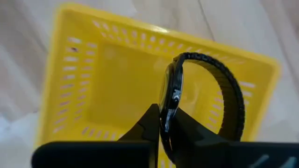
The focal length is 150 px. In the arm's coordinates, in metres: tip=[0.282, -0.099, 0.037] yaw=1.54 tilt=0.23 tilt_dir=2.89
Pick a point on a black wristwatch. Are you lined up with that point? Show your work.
Black wristwatch: at (234, 99)
Where the gripper would land: (157, 96)
Gap right in the picture: about 0.039 m
Gap up in the picture: about 0.013 m
Picture right, in the arm's axes = (cos(yaw), sin(yaw)) = (cos(1.54), sin(1.54)) = (0.031, 1.000)
Picture up, in the arm's axes = (-sin(yaw), cos(yaw)) = (-1.000, 0.031)
Move = gap right * picture right + gap up * picture up = 0.039 * (0.031, 1.000) + 0.013 * (-1.000, 0.031) = (-0.012, 0.039) m
New position = tip + move = (0.282, -0.099) + (-0.012, 0.039) = (0.270, -0.060) m
Distance to move = sqrt((-0.012)^2 + 0.039^2) = 0.041 m
Lined up (within 0.02 m)? 0.041 >= 0.02, so no
